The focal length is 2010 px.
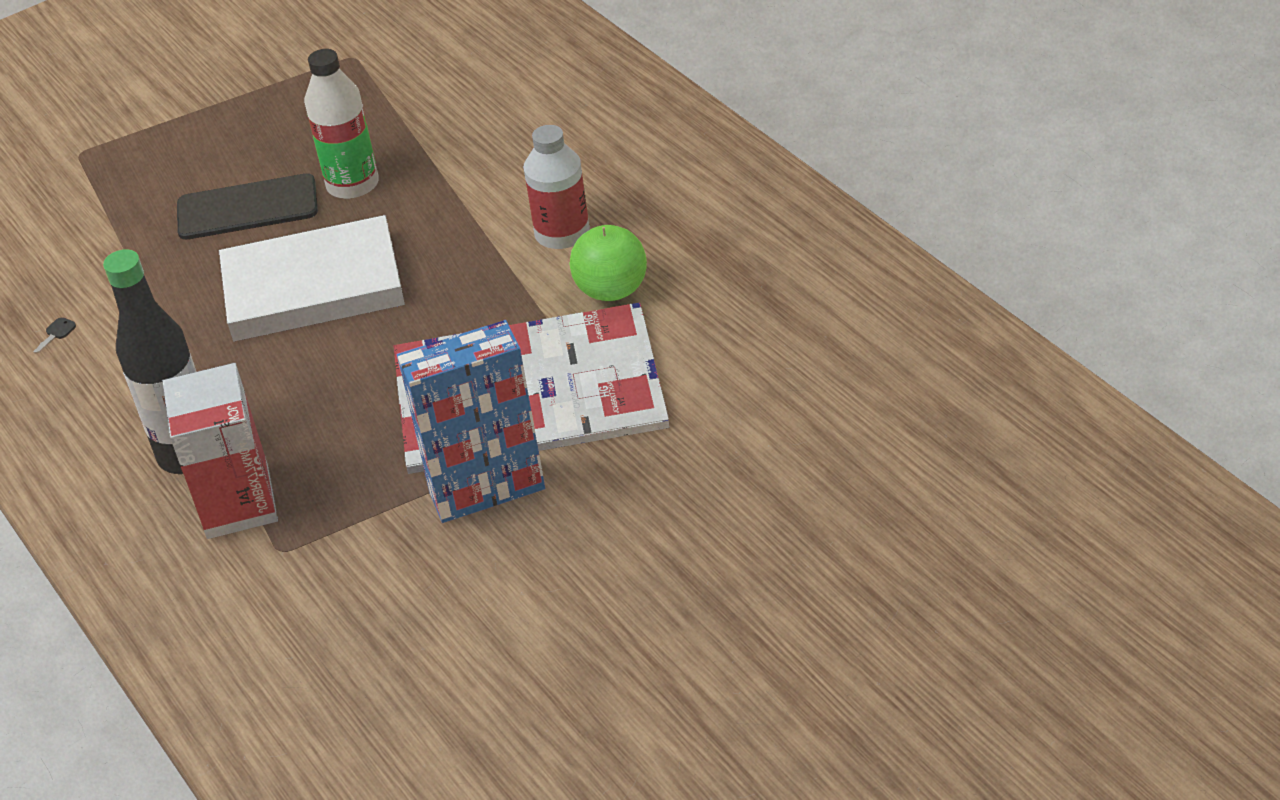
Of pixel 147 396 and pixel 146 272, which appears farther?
pixel 146 272

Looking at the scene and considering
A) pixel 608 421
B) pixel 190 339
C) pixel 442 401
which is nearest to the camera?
pixel 442 401

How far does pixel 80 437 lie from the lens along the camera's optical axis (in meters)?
1.883

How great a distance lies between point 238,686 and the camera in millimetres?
1654

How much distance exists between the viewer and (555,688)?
1.624 m

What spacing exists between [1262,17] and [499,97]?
1.711 meters

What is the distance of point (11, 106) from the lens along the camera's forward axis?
228.3cm

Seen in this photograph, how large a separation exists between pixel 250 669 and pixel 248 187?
64.4 centimetres

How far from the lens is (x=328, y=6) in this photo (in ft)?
7.786

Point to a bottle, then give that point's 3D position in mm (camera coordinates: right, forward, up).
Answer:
(555, 190), at (-83, 1966, 205)

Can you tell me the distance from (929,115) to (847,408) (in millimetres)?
1555

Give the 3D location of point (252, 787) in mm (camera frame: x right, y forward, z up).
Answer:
(-305, 1581, -305)

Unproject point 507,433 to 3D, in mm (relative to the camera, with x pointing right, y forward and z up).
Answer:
(-113, 1720, -29)

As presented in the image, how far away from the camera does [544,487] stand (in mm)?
1780

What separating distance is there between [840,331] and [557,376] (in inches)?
10.65

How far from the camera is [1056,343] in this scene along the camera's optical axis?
287.0 centimetres

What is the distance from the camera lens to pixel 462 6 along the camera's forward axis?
2348 millimetres

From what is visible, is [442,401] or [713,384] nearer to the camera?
[442,401]
